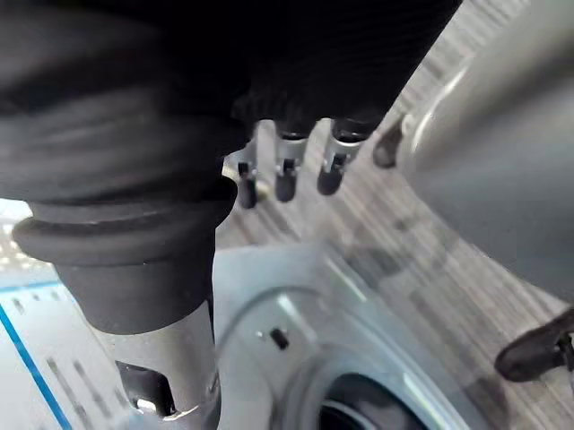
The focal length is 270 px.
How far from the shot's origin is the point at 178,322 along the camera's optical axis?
65 mm

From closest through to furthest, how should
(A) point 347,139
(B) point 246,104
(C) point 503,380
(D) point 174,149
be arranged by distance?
(D) point 174,149
(B) point 246,104
(A) point 347,139
(C) point 503,380

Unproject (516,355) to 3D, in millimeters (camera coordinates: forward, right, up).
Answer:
(517, 458, -251)

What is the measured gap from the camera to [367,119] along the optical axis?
0.326 ft

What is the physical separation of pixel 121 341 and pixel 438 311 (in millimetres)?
669

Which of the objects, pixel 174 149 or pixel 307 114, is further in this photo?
pixel 307 114

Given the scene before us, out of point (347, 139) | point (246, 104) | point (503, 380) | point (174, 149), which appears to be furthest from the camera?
point (503, 380)

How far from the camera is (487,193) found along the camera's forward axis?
161 mm

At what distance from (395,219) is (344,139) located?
0.54m

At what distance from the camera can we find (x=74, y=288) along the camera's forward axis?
5.8cm

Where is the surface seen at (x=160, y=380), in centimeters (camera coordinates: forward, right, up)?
(7.0, -3.1, -4.0)

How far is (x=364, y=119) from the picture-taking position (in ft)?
0.33

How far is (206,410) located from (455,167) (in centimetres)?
18.6

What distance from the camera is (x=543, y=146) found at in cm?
13.1

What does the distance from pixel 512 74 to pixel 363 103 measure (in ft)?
0.38

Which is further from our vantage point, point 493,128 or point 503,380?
point 503,380

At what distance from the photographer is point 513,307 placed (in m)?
0.55

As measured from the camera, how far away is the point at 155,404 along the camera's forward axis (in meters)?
0.07

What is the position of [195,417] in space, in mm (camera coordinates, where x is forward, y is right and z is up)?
(81, -25, -57)

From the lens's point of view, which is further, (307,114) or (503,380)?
(503,380)

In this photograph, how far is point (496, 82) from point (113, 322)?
0.665ft

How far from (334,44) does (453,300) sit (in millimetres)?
668

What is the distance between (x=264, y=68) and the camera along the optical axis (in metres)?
0.06
